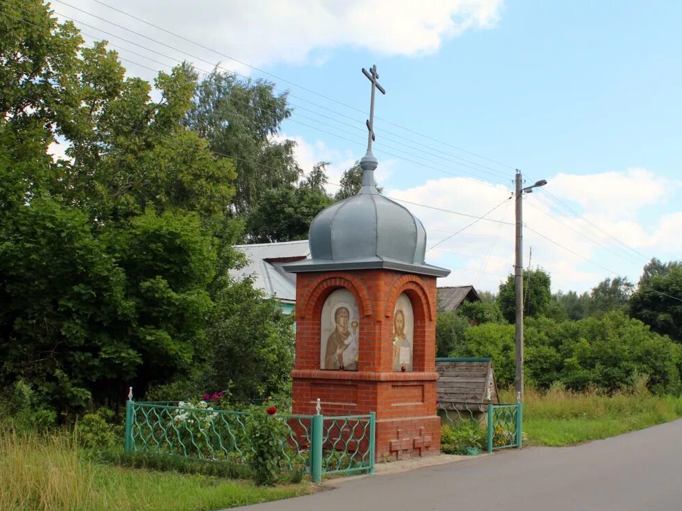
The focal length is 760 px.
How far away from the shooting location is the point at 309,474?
969cm

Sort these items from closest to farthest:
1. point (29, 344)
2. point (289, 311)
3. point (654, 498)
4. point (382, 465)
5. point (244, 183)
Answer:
point (654, 498), point (382, 465), point (29, 344), point (289, 311), point (244, 183)

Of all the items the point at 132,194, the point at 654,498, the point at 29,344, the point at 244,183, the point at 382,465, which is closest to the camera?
the point at 654,498

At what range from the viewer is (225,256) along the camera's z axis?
18.6m

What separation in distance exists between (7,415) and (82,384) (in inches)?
65.3

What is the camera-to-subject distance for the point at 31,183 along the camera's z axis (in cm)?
1451

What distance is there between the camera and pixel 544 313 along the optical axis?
44118 mm

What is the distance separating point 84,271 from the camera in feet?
42.9

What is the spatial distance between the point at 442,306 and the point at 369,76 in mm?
29327

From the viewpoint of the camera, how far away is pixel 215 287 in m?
17.6

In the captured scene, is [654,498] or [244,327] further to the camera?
[244,327]

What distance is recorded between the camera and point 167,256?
14.1 m

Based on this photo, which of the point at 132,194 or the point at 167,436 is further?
the point at 132,194

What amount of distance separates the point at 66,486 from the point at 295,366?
4.91m

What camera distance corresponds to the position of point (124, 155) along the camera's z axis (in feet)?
61.9

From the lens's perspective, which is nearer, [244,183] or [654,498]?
[654,498]

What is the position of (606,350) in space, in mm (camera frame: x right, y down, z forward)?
(9483, 3390, 26839)

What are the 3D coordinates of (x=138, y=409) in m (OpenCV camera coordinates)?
(-3.25, 2.47, 12.17)

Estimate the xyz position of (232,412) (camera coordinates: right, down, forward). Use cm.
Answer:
(-139, 200, 967)

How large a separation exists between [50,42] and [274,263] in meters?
14.5

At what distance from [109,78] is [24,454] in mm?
12923

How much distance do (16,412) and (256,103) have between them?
26602 millimetres

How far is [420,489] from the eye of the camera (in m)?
9.21
